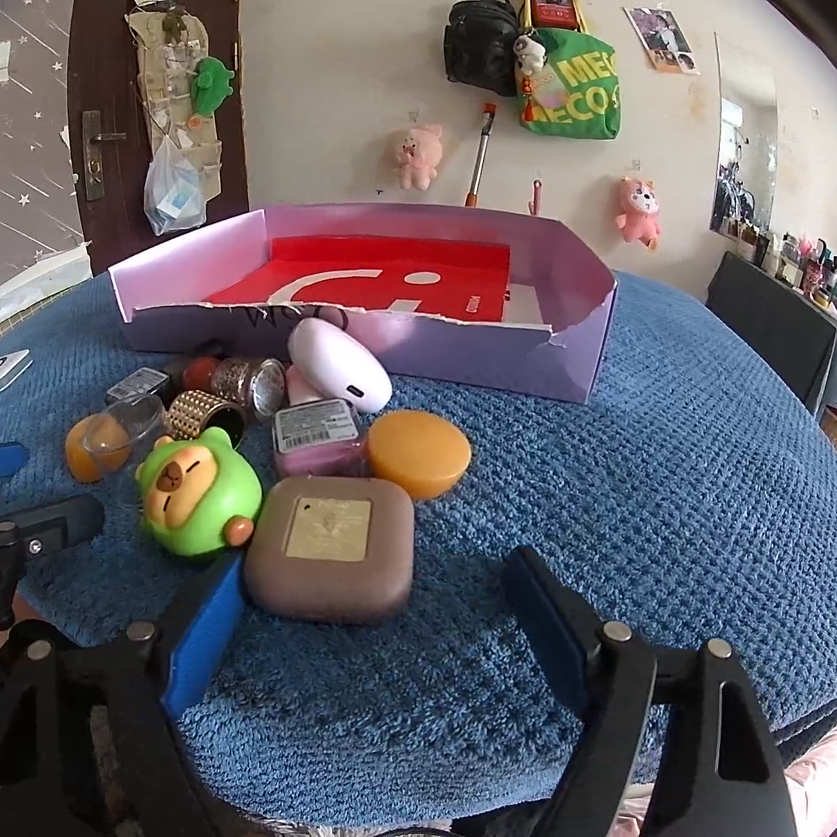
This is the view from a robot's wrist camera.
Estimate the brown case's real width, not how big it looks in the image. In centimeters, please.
about 5 cm
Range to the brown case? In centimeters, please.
about 11 cm
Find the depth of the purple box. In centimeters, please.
about 19 cm
